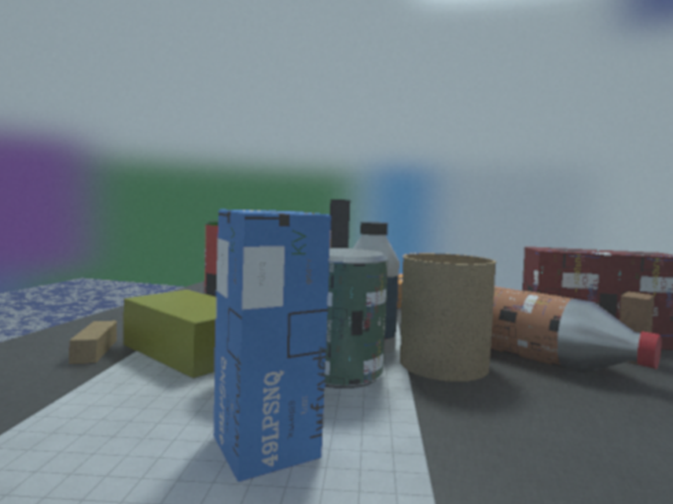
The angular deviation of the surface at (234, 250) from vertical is 0 deg.
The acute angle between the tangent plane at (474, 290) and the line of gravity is 1 deg.
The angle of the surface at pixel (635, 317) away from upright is 0 deg.
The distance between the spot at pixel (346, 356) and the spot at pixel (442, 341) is 9 cm.
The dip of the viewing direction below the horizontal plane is 6 deg.
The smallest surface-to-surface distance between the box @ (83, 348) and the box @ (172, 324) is 1 cm.
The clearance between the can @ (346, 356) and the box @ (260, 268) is 6 cm.
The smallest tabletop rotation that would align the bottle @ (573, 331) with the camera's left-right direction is 45 deg.
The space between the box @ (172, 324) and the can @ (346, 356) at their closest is 5 cm.
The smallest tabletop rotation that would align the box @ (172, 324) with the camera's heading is 49 deg.
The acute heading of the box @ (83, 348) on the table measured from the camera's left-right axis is 79 deg.
